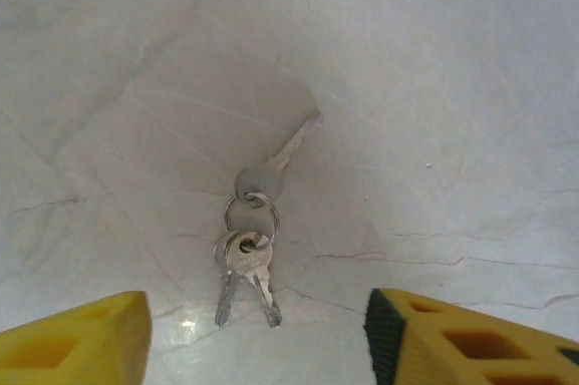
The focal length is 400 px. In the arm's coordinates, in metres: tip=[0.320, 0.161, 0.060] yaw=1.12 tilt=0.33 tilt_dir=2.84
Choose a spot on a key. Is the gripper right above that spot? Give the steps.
Key: pixel (256, 184)
Where the gripper would land: (265, 245)
Gap right in the picture ≈ -0.003 m
Gap up in the picture ≈ 0.022 m
Picture right, in the arm's axes = (cos(yaw), sin(yaw)) = (cos(1.12), sin(1.12)) = (0.436, 0.900)
Picture up, in the arm's axes = (-sin(yaw), cos(yaw)) = (-0.900, 0.436)
Move = gap right × picture right + gap up × picture up = -0.003 × (0.436, 0.900) + 0.022 × (-0.900, 0.436) = (-0.021, 0.007) m
New position = tip + move = (0.320, 0.161) + (-0.021, 0.007) = (0.299, 0.168) m
Length of the move = √((-0.021)² + 0.007²) = 0.022 m
Lined up (within 0.02 m)? 0.022 ≥ 0.02, so no
